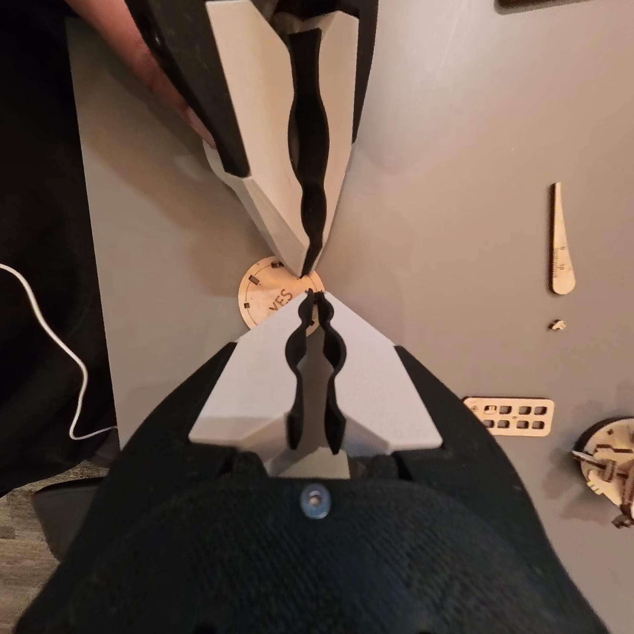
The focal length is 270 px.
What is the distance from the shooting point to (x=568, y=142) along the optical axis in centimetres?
13.8

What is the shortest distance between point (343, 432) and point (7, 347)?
0.654ft

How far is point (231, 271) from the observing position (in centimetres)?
16.0

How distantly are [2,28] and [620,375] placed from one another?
0.38 m

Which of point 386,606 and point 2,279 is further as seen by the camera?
point 2,279

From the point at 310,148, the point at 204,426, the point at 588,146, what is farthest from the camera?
the point at 588,146

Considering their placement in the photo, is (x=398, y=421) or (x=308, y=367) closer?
(x=398, y=421)

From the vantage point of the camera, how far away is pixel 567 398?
0.16 metres

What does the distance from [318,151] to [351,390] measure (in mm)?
99

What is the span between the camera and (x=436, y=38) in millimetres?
132

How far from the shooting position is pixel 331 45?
0.305ft

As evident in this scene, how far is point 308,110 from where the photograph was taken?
0.10 meters

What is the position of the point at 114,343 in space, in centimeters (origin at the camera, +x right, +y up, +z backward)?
(-13.1, -1.7, -17.1)

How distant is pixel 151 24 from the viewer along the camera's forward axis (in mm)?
62

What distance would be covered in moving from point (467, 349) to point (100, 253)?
9.04 inches

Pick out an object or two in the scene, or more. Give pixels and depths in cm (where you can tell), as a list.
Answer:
- slotted plate (508, 416): 16.5 cm
- round assembly (607, 456): 14.7 cm
- disc (267, 288): 15.8 cm
- white cable (65, 347)

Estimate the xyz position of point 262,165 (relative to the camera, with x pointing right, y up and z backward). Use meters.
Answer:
(-0.019, 0.054, -0.094)

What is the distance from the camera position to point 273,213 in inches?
4.24
